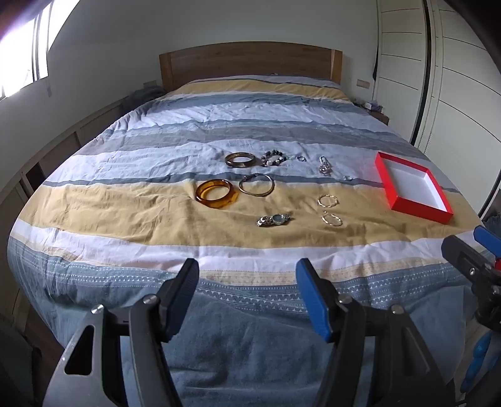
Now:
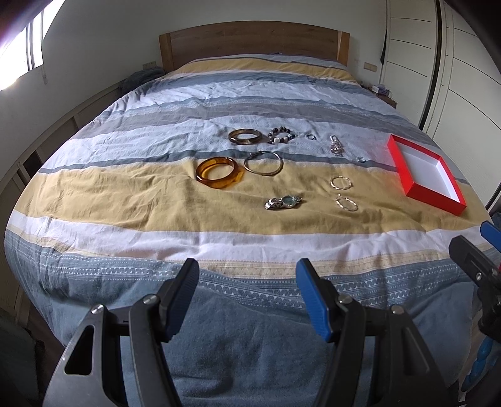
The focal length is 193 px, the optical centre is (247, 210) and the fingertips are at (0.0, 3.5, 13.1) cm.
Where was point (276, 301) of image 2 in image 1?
[265, 305]
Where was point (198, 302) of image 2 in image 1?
[198, 306]
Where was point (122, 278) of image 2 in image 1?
[129, 285]
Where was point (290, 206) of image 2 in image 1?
[279, 223]
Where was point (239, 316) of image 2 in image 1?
[233, 318]
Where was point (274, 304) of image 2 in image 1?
[264, 307]
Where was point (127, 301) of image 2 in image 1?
[130, 304]
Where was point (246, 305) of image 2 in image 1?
[240, 309]
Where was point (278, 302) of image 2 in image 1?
[267, 306]
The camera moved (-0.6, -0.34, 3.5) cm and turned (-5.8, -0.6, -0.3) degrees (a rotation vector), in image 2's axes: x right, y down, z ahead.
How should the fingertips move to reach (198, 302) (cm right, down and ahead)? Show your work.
Match in image 1: (198, 306)
Lens distortion: too large to triangulate
Depth ≈ 16.4 cm
Right of the camera ≈ -4.6 cm
Down from the camera ≈ 8.7 cm
From the fingertips = (right, down, depth) - fingertips = (-4.6, 8.7, 16.4) - (0.0, 3.5, 13.1) = (-4.6, 5.2, 3.3) cm
Between the fingers? no
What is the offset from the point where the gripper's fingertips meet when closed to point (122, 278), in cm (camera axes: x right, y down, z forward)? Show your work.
Match in image 1: (129, 285)
Lens distortion: too large to triangulate
Depth ≈ 17.9 cm
Right of the camera ≈ -14.6 cm
Down from the camera ≈ 7.9 cm
From the fingertips = (right, down, depth) - fingertips = (-14.6, 7.9, 17.9) - (0.0, 3.5, 13.1) = (-14.6, 4.4, 4.8) cm
Between the fingers? no
